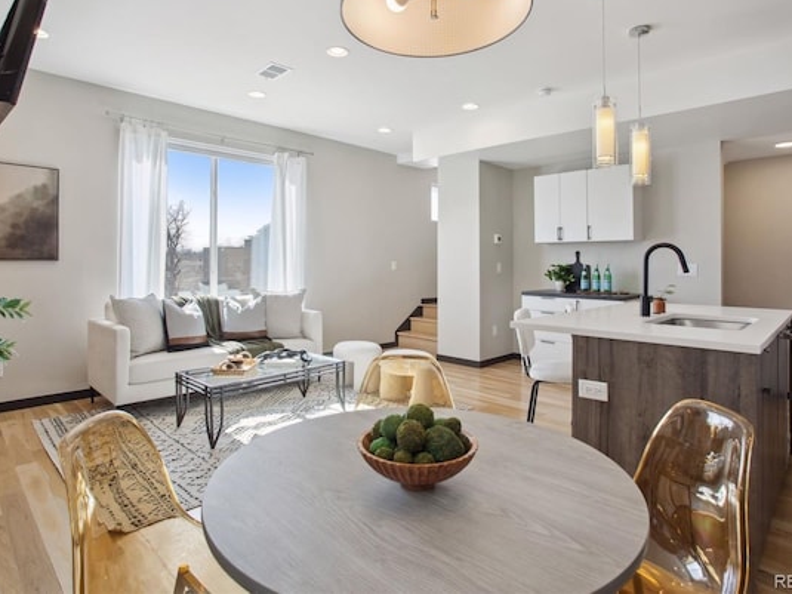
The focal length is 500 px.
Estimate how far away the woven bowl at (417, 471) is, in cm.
94.3
